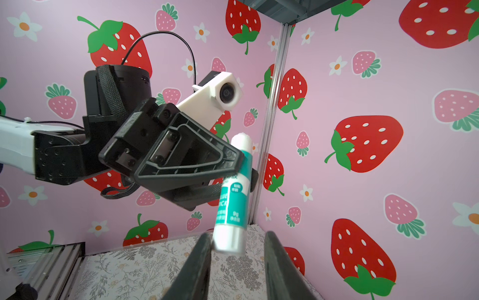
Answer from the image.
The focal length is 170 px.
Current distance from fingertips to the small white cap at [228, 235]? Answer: Around 6 mm, I'd say.
